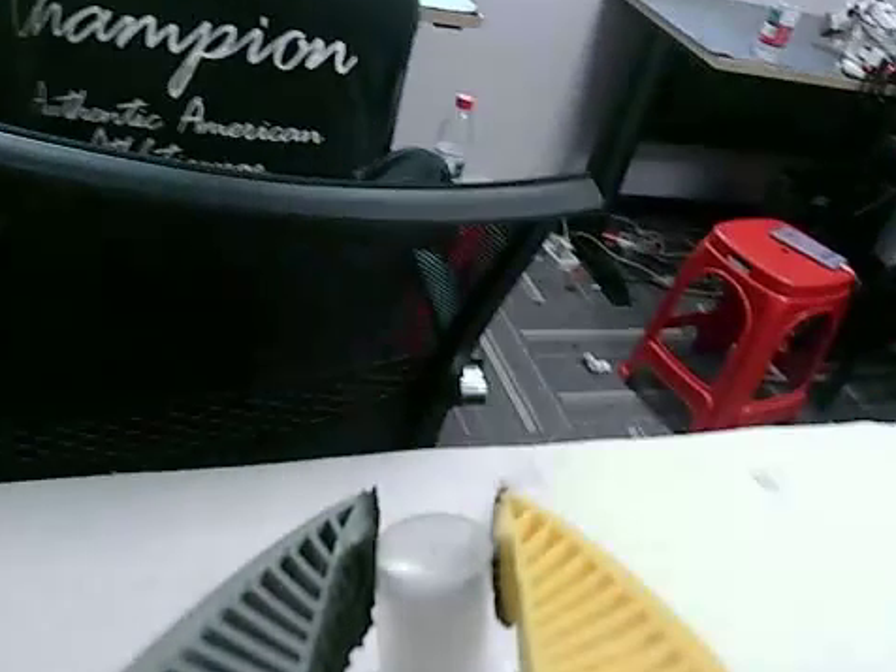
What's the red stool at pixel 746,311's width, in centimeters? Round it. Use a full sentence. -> The true width of the red stool at pixel 746,311 is 40 cm.
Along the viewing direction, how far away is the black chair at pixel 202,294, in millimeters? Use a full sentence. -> In this image, the depth of the black chair at pixel 202,294 is roughly 670 mm.
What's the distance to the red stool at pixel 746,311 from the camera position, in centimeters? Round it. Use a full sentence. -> The range from the camera to the red stool at pixel 746,311 is 181 cm.
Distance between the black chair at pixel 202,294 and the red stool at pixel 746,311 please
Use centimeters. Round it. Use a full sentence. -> The 3D distance between the black chair at pixel 202,294 and the red stool at pixel 746,311 comes to 140 cm.
